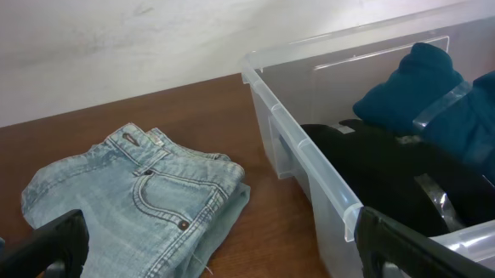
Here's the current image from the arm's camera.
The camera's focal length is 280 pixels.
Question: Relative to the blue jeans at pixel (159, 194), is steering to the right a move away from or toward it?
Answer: Away from.

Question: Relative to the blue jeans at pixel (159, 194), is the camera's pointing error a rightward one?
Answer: Yes.

